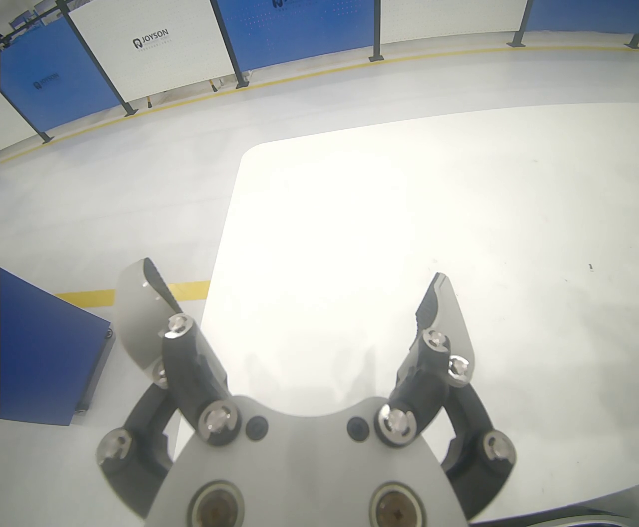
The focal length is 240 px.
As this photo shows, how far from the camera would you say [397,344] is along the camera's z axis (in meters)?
0.251

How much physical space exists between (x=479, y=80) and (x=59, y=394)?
3392 millimetres

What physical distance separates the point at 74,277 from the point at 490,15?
4.153 m

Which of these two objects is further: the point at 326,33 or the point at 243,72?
the point at 243,72

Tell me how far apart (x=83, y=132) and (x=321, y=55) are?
10.635ft

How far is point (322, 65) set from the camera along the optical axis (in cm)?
268.9

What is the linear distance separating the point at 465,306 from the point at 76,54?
447.9 centimetres

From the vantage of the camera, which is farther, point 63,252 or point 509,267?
point 63,252

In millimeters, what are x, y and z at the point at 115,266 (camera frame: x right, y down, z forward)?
(-1175, 22, 1390)

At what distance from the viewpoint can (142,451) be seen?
0.066 m

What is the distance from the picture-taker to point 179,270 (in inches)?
50.63

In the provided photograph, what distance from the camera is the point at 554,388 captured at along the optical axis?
204 millimetres

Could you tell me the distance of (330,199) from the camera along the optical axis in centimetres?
39.4

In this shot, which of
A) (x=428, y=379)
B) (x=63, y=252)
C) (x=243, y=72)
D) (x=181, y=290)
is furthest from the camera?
(x=243, y=72)

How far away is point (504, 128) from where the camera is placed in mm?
433

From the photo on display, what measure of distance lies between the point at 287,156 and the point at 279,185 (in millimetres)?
93

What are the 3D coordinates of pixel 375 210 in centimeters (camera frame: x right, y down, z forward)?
(9.8, -8.1, 36.4)

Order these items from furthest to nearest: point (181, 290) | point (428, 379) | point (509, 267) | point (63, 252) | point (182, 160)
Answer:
1. point (182, 160)
2. point (63, 252)
3. point (181, 290)
4. point (509, 267)
5. point (428, 379)

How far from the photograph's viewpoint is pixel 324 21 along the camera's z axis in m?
2.302

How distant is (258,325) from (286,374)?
0.221 feet

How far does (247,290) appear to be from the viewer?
12.57 inches

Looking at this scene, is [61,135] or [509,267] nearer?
[509,267]

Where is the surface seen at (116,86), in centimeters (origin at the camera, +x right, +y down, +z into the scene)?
(-247.7, -225.8, 282.3)
